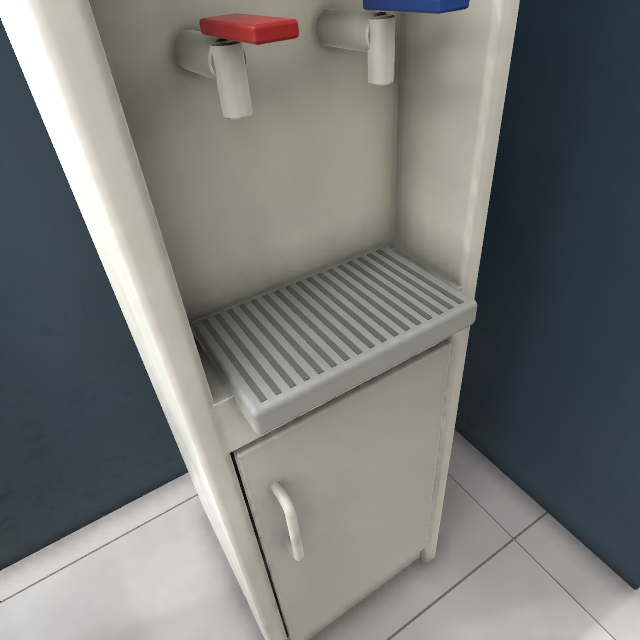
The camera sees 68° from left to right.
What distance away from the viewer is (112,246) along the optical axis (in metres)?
0.295

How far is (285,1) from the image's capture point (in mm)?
333

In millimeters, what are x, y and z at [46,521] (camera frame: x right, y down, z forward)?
(-485, 357, 838)

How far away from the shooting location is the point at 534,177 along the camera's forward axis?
610 millimetres

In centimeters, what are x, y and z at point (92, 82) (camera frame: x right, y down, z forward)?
(-10.2, -10.7, 21.3)

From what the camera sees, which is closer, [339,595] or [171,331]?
[171,331]

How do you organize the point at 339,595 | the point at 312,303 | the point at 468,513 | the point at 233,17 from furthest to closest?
the point at 468,513 → the point at 339,595 → the point at 312,303 → the point at 233,17

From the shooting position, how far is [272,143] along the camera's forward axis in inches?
14.99

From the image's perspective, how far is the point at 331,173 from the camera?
42.5 cm

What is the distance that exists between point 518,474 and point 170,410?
2.220 feet

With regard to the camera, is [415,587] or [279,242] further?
[415,587]

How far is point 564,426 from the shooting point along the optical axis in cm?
73.0

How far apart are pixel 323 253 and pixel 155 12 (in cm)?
23.8

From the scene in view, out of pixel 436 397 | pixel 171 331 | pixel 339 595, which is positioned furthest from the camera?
pixel 339 595

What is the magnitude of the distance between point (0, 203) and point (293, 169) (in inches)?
15.59

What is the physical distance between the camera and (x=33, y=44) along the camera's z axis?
0.754 ft

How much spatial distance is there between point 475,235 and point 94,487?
798mm

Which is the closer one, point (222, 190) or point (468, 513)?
point (222, 190)

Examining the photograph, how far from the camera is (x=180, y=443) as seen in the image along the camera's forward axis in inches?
24.02

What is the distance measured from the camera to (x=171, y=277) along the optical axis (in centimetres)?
28.3

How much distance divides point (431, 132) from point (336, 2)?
0.408 ft

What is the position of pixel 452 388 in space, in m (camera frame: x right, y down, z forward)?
(0.150, 0.078, 0.536)

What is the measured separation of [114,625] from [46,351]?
45.2cm
